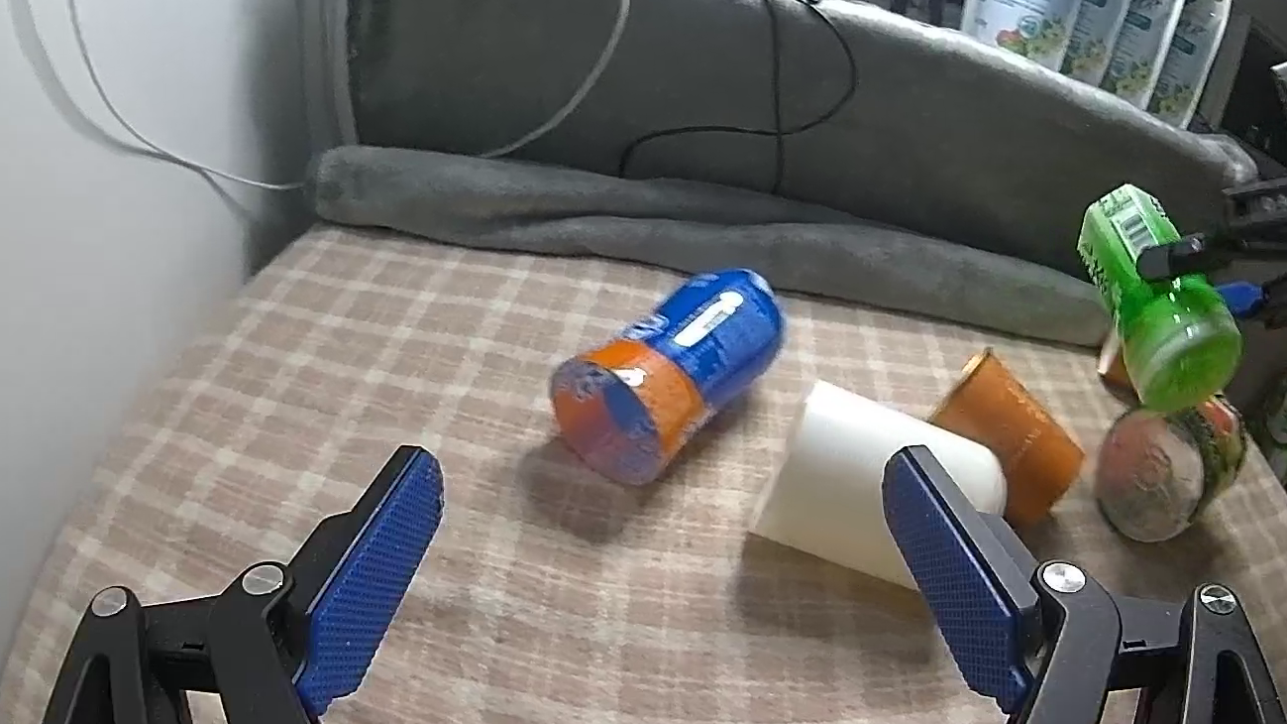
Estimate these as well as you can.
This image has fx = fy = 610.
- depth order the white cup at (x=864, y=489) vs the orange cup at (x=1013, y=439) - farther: the orange cup
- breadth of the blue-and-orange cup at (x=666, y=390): 2.2 inches
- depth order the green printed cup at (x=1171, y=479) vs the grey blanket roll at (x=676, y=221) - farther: the grey blanket roll
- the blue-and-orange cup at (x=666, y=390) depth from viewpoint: 9.8 inches
